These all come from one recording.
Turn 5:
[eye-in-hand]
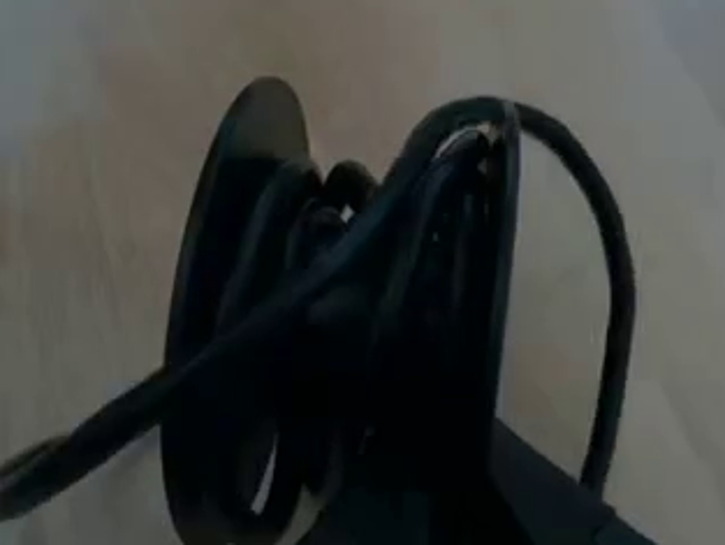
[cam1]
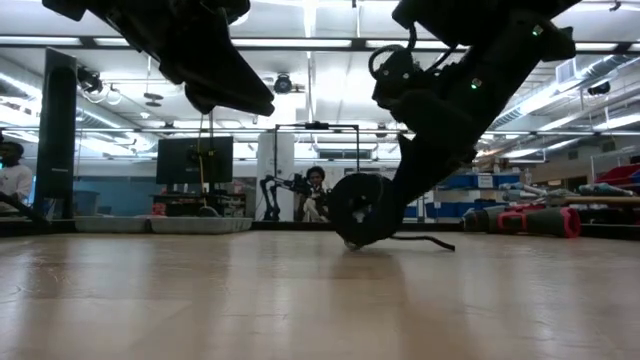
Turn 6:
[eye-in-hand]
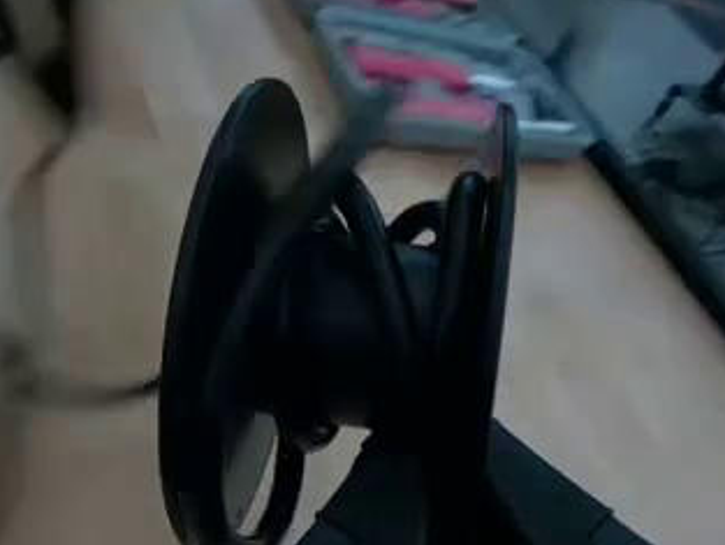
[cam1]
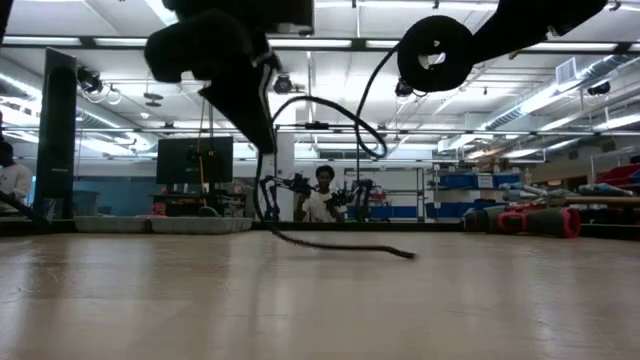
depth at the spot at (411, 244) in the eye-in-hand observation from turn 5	0.102 m
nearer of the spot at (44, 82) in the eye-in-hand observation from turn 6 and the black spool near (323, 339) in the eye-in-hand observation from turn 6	The black spool near (323, 339) in the eye-in-hand observation from turn 6
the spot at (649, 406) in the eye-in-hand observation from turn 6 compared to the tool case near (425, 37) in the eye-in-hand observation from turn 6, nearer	The spot at (649, 406) in the eye-in-hand observation from turn 6
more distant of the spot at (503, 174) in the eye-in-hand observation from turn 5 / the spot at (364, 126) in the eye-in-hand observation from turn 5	The spot at (364, 126) in the eye-in-hand observation from turn 5
